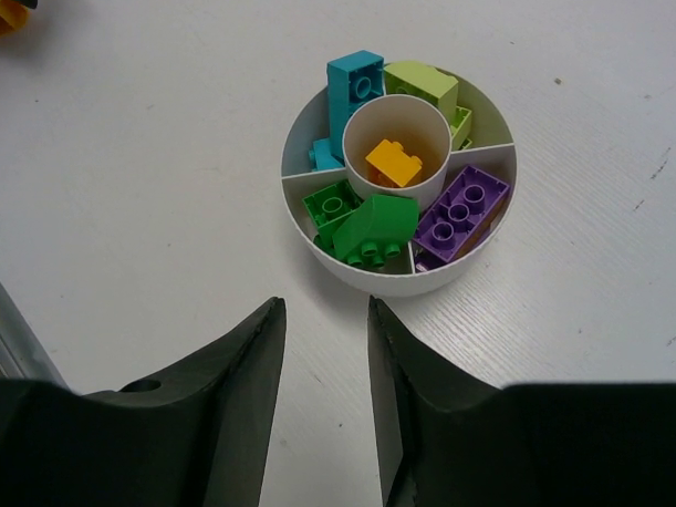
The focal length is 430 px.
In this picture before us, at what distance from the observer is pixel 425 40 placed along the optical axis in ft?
1.325

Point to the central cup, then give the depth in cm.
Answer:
(394, 162), 27.0 cm

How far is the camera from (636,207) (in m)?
0.337

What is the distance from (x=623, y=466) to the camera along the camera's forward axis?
30mm

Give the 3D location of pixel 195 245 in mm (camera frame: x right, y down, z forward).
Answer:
(-122, -7, 373)

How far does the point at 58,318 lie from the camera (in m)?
0.369

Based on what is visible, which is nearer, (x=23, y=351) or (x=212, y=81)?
(x=23, y=351)

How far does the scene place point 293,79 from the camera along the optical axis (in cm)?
40.9

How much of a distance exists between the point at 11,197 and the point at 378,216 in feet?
1.231

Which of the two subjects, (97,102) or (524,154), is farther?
(97,102)

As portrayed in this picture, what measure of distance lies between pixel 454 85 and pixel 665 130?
21.6 cm

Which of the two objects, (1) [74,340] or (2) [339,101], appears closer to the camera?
(2) [339,101]

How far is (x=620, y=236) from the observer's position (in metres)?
0.333

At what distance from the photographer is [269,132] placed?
15.57 inches

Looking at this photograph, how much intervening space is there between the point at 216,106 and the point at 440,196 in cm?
24.7

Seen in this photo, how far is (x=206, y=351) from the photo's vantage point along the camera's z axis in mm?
97

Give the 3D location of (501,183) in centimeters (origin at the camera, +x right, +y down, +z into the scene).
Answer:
(10.2, -4.4, 26.7)

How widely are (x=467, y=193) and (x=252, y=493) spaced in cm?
22.5
